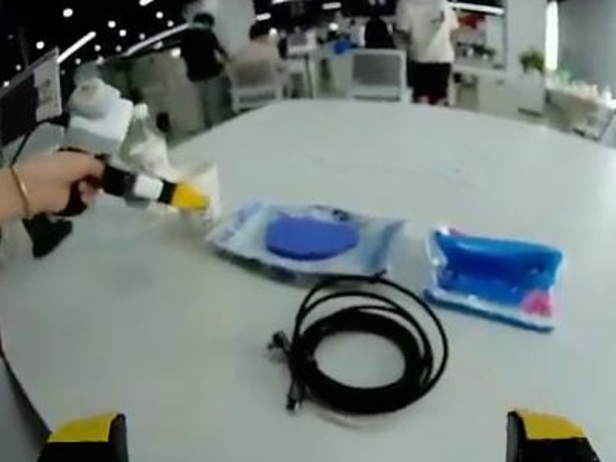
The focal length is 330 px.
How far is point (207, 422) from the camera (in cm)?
20.8
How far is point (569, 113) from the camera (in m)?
2.247
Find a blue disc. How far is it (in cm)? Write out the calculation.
Pixel: (305, 239)
Opposite edges: (265, 238), (358, 238)
Size in pixels = 358 − 265 = 93 px
Real size ≈ 10.2 cm
Distance = focal length × real size ÷ size in pixels = 330 × 10.2 ÷ 93 = 36.2 cm
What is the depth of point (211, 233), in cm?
37.4
